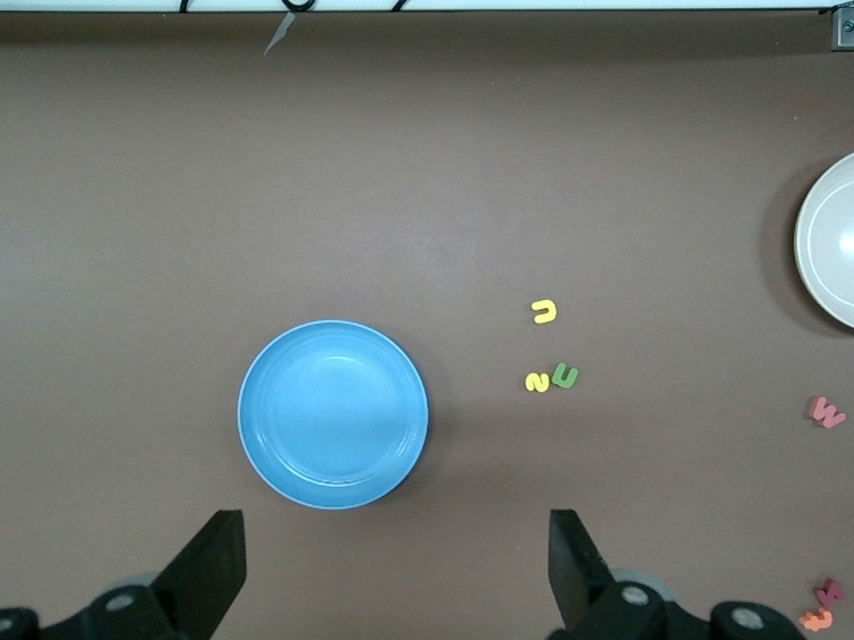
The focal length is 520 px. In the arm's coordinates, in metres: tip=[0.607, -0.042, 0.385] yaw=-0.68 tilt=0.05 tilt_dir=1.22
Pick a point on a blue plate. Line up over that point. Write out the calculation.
Blue plate: pixel (334, 399)
Spot straight below the gripper: (428, 367)
Error right in the image ≈ -0.101 m
Error up in the image ≈ -0.031 m
Image right, in the arm's axes = (cos(yaw), sin(yaw)) = (cos(-0.68), sin(-0.68)) = (0.778, -0.629)
Image up, in the arm's axes = (-sin(yaw), cos(yaw)) = (0.629, 0.778)
Move = error right * image right + error up * image up = -0.101 * (0.778, -0.629) + (-0.031) * (0.629, 0.778) = (-0.098, 0.039) m
Goal = tip + move = (0.607, -0.042) + (-0.098, 0.039) = (0.509, -0.003) m
Distance to move = sqrt((-0.098)^2 + 0.039^2) = 0.105 m
Already lined up (within 0.02 m)? 0.105 >= 0.02, so no
